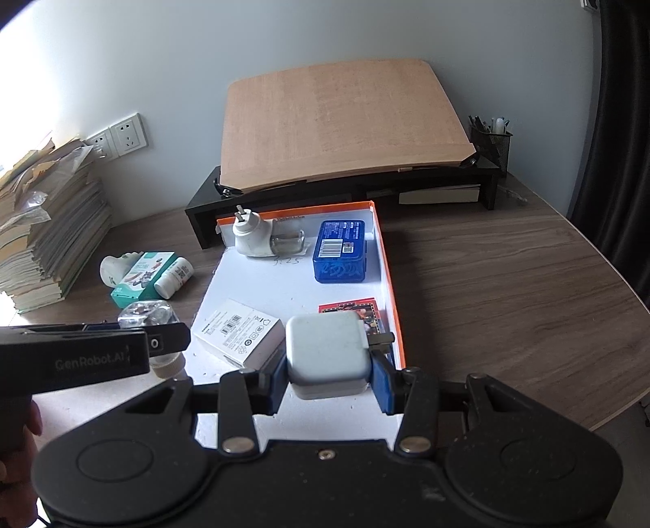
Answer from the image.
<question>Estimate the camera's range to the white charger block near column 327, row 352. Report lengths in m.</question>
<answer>0.129 m</answer>
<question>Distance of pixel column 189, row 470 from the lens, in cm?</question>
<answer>4.5 cm</answer>
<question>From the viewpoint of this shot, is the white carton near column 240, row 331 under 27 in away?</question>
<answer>Yes</answer>
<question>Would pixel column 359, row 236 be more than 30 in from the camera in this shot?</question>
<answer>No</answer>
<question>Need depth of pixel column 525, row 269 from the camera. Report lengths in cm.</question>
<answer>32.7 cm</answer>
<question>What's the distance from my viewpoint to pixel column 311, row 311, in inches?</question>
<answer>12.7 in</answer>
